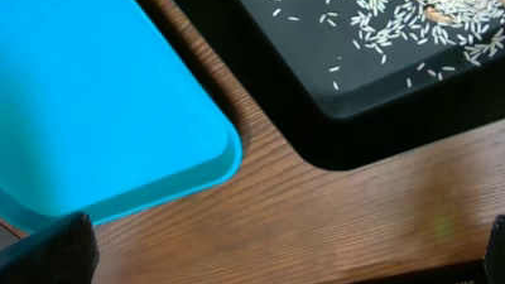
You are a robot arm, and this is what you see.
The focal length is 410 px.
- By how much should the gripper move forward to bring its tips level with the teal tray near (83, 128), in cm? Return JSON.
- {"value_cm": 21.7}
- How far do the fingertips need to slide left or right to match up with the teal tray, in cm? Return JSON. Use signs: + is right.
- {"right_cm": -17.0}
